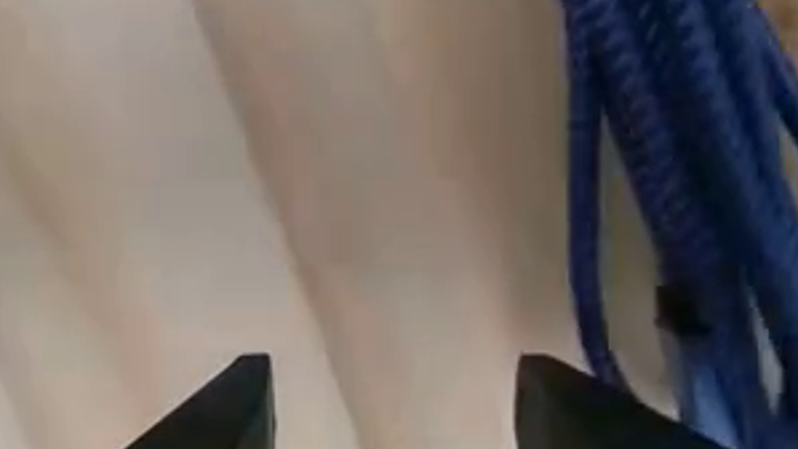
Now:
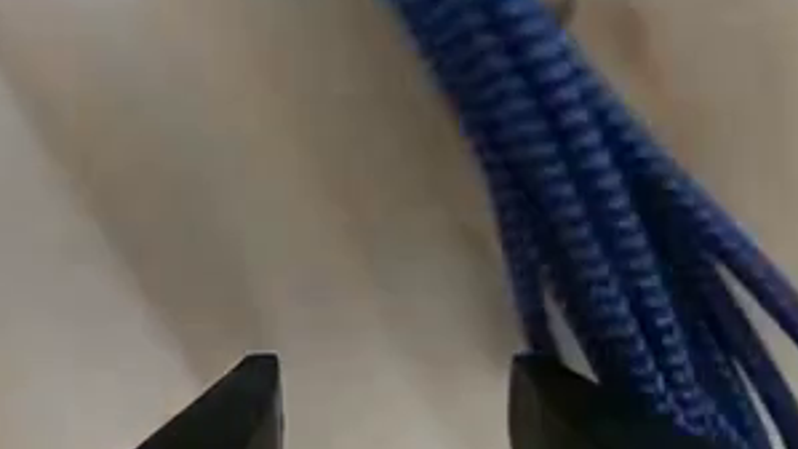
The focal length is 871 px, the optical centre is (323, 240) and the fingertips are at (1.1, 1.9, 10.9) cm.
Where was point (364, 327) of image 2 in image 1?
[466, 275]
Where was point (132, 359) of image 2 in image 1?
[251, 266]
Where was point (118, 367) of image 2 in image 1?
[238, 270]
